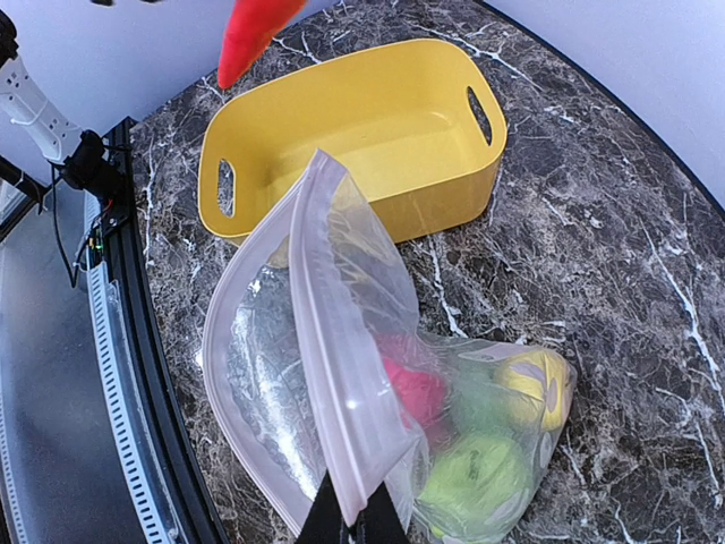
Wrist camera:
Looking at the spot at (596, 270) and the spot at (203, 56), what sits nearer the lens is the spot at (596, 270).
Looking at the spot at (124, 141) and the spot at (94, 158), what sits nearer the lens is the spot at (94, 158).
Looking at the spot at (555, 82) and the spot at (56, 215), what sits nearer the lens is the spot at (555, 82).
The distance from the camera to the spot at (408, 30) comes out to 57.3 cm.
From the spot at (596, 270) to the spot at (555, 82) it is 29.0 cm.
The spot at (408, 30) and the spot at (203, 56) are 42.0 cm apart.
